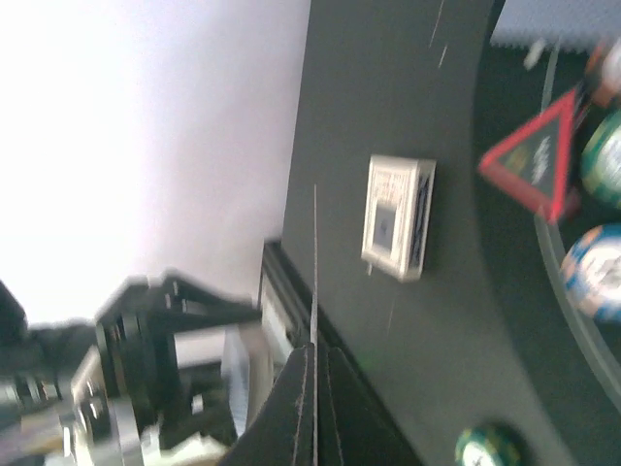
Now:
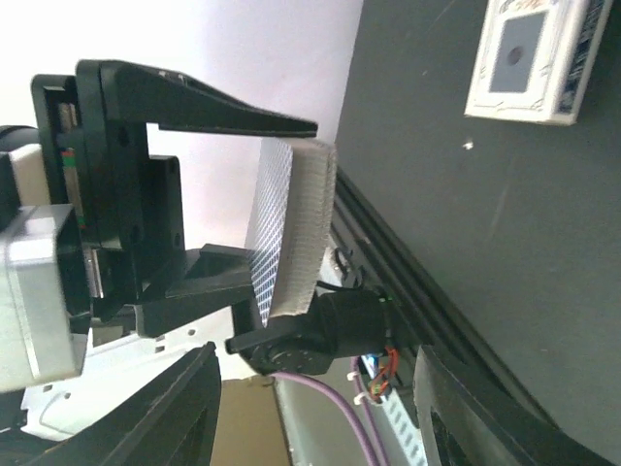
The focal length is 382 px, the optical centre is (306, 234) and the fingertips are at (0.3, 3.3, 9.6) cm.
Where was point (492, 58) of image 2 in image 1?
[372, 222]
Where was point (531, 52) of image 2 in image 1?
[391, 228]
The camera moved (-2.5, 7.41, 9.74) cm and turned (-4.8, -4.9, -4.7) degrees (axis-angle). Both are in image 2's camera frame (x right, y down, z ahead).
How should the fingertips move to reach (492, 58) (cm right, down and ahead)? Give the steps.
Same point in image 1: (372, 222)
Lens distortion: small
Without the rotation = (372, 222) rotated by (4.8, 4.9, 4.7) degrees = (409, 196)
Shift in y = 196 - 58 = 138 px
Pixels from centre = 196 - 234 = -38 px
Depth = (focal length · move down - pixels from centre · move ahead) / shift = (382 · 7.41 - (-38) · 9.74) / 138 = (2830.62 - (-370.12)) / 138 = 3200.74 / 138 = 23.2 cm
Right of the camera ≈ 11.5 cm
Down from the camera ≈ -10.8 cm
From the fingertips = (right, down, depth) - fingertips = (11.5, -10.8, 23.2) - (0.3, 3.3, 9.6) = (11.2, -14.1, 13.6) cm
Between the fingers? no
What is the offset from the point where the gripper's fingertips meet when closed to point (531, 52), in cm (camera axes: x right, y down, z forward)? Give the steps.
Same point in image 1: (391, 228)
Lens distortion: small
Without the rotation = (391, 228) rotated by (4.8, 4.9, 4.7) degrees = (428, 204)
Shift in y = 204 - 52 = 152 px
Pixels from centre = 204 - 234 = -30 px
Depth = (focal length · move down - pixels from centre · move ahead) / shift = (382 · 7.41 - (-30) · 9.74) / 152 = (2830.62 - (-292.2)) / 152 = 3122.82 / 152 = 20.5 cm
Right of the camera ≈ 12.3 cm
Down from the camera ≈ -9.9 cm
From the fingertips = (right, down, depth) - fingertips = (12.3, -9.9, 20.5) - (0.3, 3.3, 9.6) = (12.0, -13.2, 10.9) cm
Between the fingers? no
